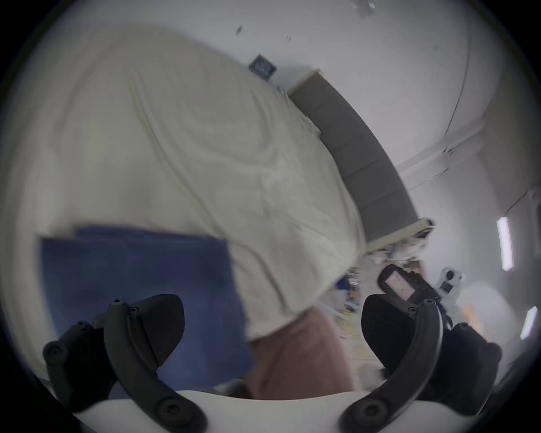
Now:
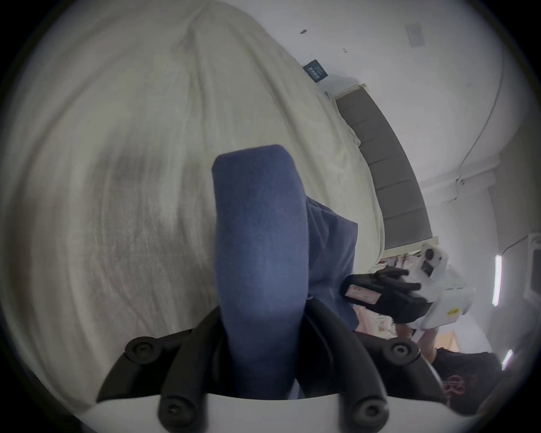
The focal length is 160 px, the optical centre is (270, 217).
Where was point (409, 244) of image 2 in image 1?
[395, 231]
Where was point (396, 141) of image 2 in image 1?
[358, 120]
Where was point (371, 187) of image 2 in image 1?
[336, 177]
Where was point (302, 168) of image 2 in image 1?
[168, 191]
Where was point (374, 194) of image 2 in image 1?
[340, 184]
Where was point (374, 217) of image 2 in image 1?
[342, 210]
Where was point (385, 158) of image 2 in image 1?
[349, 141]
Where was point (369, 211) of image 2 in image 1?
[333, 204]
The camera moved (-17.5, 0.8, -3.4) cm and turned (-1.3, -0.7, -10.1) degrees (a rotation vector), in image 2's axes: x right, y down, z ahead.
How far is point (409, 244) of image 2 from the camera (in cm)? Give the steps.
Match in image 1: (395, 231)
Lens distortion: too large to triangulate
Depth ≈ 61.4 cm
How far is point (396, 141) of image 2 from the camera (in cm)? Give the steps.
Match in image 1: (358, 120)
Lens distortion: too large to triangulate
Depth ≈ 67.4 cm
